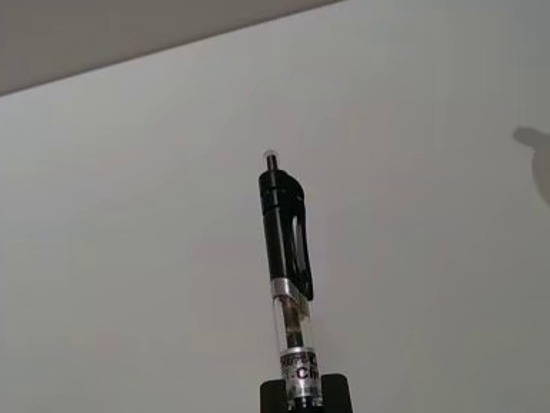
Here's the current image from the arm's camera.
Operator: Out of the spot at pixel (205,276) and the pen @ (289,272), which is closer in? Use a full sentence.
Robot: Comparing how far the spot at pixel (205,276) and the pen @ (289,272) are from the camera, the nearer is the pen @ (289,272).
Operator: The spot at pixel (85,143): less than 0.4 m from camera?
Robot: Yes.
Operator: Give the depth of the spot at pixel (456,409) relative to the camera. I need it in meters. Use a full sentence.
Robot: The camera is separated from the spot at pixel (456,409) by 0.222 m.
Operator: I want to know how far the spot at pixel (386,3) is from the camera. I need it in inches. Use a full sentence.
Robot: The spot at pixel (386,3) lies at roughly 16.3 in from the camera.
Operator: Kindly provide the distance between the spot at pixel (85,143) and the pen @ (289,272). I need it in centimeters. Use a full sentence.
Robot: A straight line from the spot at pixel (85,143) to the pen @ (289,272) would be 21.2 cm long.
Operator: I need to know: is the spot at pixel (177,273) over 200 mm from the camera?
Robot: Yes.
